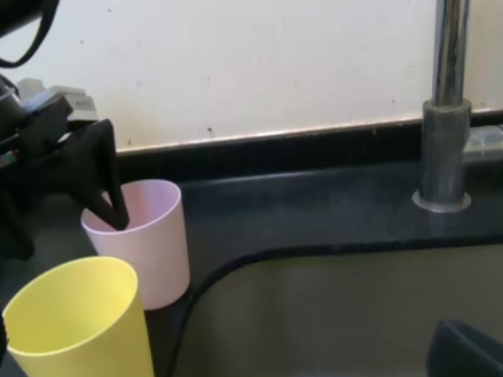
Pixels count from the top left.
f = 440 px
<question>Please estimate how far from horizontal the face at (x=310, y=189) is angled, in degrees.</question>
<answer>0 deg.</answer>
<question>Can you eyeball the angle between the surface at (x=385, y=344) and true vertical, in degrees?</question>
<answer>6 deg.</answer>
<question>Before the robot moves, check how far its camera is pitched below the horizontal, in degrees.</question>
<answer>30 deg.</answer>
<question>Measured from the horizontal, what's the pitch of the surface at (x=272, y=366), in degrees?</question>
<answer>76 deg.</answer>
